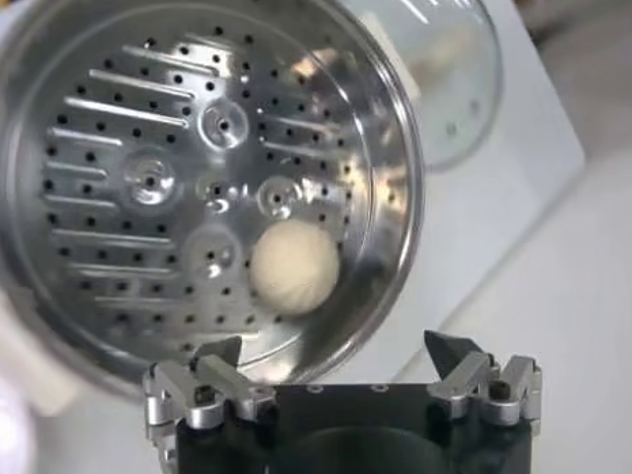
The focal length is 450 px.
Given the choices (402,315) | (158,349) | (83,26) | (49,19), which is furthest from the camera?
(402,315)

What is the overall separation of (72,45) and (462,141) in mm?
502

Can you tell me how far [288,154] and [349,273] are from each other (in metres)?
0.115

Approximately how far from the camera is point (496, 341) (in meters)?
0.559

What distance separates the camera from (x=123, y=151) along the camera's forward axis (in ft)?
1.086

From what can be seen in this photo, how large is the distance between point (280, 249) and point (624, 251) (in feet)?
1.518

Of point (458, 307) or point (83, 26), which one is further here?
point (458, 307)

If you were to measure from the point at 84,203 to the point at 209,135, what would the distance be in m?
0.105

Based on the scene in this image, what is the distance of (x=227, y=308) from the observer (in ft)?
1.203

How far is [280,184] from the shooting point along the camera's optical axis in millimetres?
376

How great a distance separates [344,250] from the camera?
0.396 m

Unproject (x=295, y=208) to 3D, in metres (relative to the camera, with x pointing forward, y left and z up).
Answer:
(0.381, 0.017, 0.024)

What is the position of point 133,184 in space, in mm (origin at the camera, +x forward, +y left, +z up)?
(335, 136, 40)

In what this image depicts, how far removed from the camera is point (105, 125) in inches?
12.80

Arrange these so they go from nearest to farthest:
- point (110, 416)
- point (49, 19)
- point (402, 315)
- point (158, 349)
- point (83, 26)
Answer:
point (49, 19)
point (83, 26)
point (158, 349)
point (110, 416)
point (402, 315)

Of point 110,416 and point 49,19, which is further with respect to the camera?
point 110,416

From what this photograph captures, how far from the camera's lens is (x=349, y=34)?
33.0cm

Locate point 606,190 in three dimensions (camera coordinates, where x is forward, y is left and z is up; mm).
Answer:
(676, -442, 70)

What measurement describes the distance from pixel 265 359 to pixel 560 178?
60.9 centimetres

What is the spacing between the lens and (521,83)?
68.7cm

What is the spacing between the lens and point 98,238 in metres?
0.327

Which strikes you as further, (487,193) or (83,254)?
(487,193)

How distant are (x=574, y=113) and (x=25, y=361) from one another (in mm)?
1061
